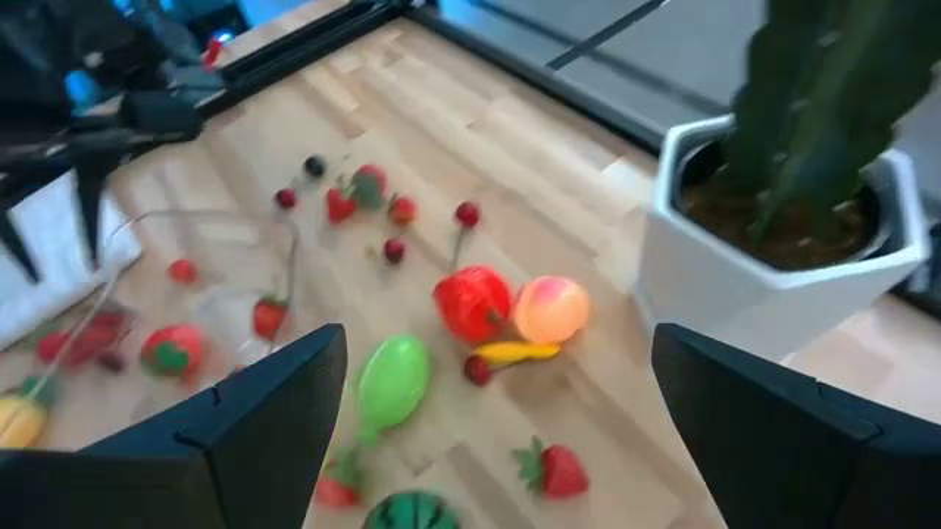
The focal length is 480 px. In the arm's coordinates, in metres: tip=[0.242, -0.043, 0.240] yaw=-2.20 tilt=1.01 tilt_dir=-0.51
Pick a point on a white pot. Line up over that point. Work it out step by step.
White pot: pixel (707, 288)
Where the gripper would land: (554, 519)
Offset right in the image: about 0.100 m
Offset up in the image: about 0.100 m
Image right, in the arm's axes = (cos(yaw), sin(yaw)) = (cos(-2.20), sin(-2.20)) = (-0.589, -0.808)
Image up, in the arm's axes = (-sin(yaw), cos(yaw)) = (0.808, -0.589)
Move = offset right * image right + offset up * image up = 0.100 * (-0.589, -0.808) + 0.100 * (0.808, -0.589) = (0.022, -0.140) m
Target = tip + move = (0.242, -0.043) + (0.022, -0.140) = (0.264, -0.183) m
Length of the move = sqrt(0.022^2 + (-0.140)^2) = 0.142 m
Already lined up (within 0.02 m)? 0.142 >= 0.02, so no
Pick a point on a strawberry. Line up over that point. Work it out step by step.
Strawberry: pixel (550, 465)
Where the gripper would land: (554, 519)
Offset right in the image: about 0.001 m
Offset up in the image: about 0.028 m
Image right, in the arm's axes = (cos(yaw), sin(yaw)) = (cos(-2.20), sin(-2.20)) = (-0.589, -0.808)
Image up, in the arm's axes = (-sin(yaw), cos(yaw)) = (0.808, -0.589)
Move = offset right * image right + offset up * image up = 0.001 * (-0.589, -0.808) + 0.028 * (0.808, -0.589) = (0.022, -0.017) m
Target = tip + move = (0.242, -0.043) + (0.022, -0.017) = (0.264, -0.060) m
Length of the move = sqrt(0.022^2 + (-0.017)^2) = 0.028 m
Already lined up (within 0.02 m)? 0.028 >= 0.02, so no
